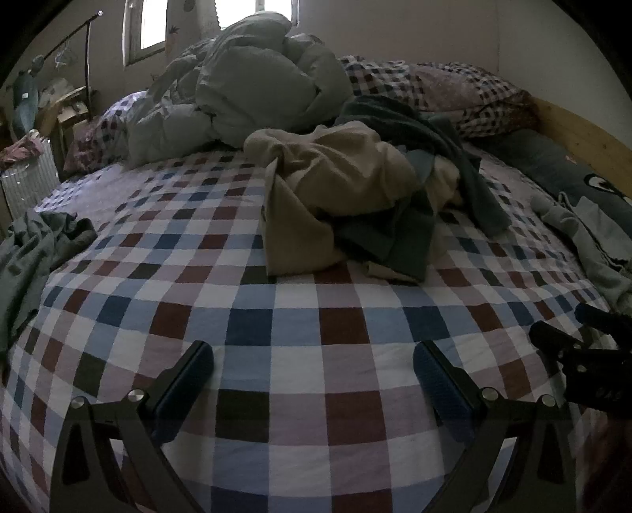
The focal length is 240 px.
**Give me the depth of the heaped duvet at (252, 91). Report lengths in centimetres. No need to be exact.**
32 centimetres

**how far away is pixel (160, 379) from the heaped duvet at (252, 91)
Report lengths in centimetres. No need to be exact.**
43 centimetres

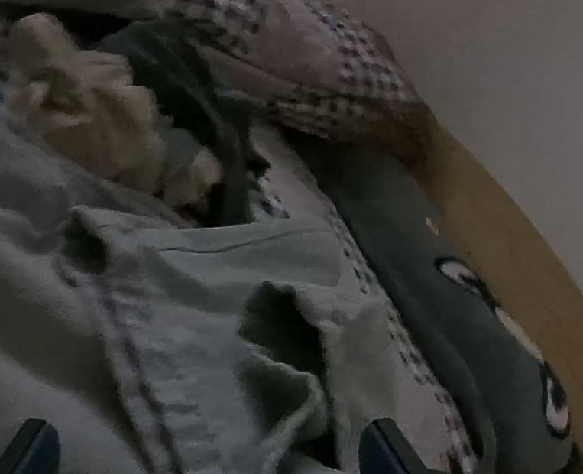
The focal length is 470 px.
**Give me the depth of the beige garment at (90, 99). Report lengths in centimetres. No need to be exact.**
27 centimetres

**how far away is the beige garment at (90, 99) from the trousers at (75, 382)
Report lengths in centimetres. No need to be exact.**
19 centimetres

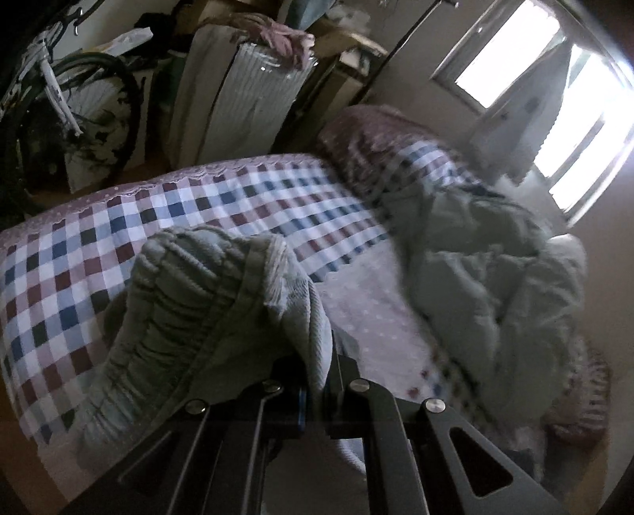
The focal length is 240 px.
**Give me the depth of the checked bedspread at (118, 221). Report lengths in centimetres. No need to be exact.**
25 centimetres

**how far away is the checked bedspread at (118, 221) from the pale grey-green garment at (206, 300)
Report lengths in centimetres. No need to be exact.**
27 centimetres

